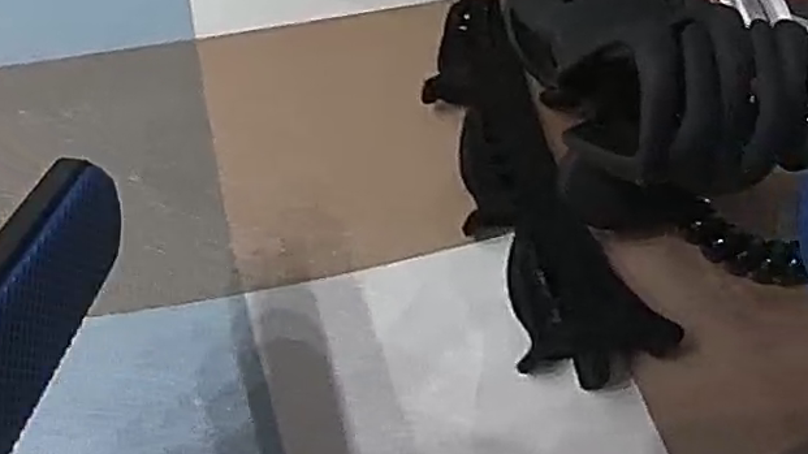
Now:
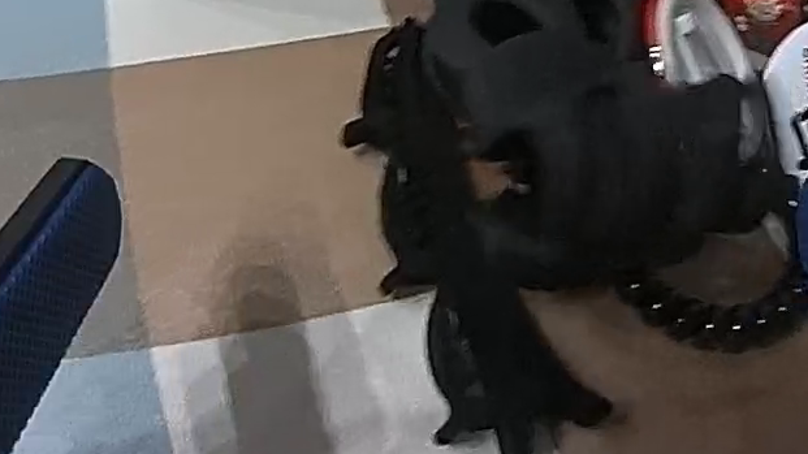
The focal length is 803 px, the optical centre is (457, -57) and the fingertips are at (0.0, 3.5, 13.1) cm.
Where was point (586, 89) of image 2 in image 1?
[672, 21]
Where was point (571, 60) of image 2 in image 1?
[643, 9]
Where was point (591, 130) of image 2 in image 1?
[680, 55]
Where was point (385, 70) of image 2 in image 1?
[461, 33]
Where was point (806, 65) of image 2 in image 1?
out of view
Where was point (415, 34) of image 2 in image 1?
out of view
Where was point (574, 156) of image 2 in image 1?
[665, 81]
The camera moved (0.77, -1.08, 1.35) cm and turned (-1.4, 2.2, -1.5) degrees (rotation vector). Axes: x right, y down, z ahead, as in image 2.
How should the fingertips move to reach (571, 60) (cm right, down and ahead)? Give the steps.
Same point in image 1: (643, 9)
Lens distortion: small
With the camera's turn undone = (643, 9) rotated by (1.4, -2.2, 1.5) degrees = (609, -7)
Parallax in y = -7 − 60 = -67 px
Pixels from centre = -7 − (-57) = 50 px
Depth = (focal length × move down − pixels from centre × move ahead) / parallax = (803 × (-1.08) − 50 × 1.35) / (-67) = (-867.24 − 67.5) / (-67) = -934.74 / (-67) = 14.0 cm
Right of the camera = (x − centre x) × depth / focal length = (571 − 457) × 14.0 / 803 = 2.0 cm
Down from the camera = (y − centre y) × depth / focal length = (60 − (-57)) × 14.0 / 803 = 2.0 cm
From the fingertips = (right, down, depth) − fingertips = (2.0, 2.0, 14.0) − (0.0, 3.5, 13.1) = (2.0, -1.5, 0.9) cm
Between the fingers? maybe
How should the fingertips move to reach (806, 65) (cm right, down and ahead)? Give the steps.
Same point in image 1: out of view, so can't triangulate
Estimated depth ≈ 17.0 cm
Right of the camera ≈ 8.0 cm
Down from the camera ≈ 2.8 cm
From the fingertips = (right, down, depth) − fingertips = (8.0, 2.8, 17.0) − (0.0, 3.5, 13.1) = (8.0, -0.7, 3.9) cm
Between the fingers? no
